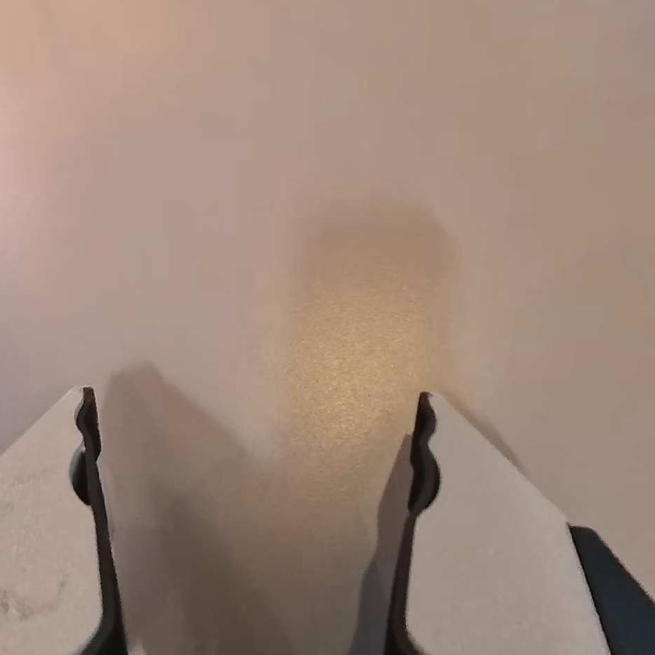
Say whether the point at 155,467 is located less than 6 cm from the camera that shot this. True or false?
False
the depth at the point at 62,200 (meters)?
0.196
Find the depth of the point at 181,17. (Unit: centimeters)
24.2
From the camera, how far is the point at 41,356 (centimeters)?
16.6
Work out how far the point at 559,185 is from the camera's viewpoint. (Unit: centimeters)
21.1
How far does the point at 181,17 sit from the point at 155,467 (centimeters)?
18.1
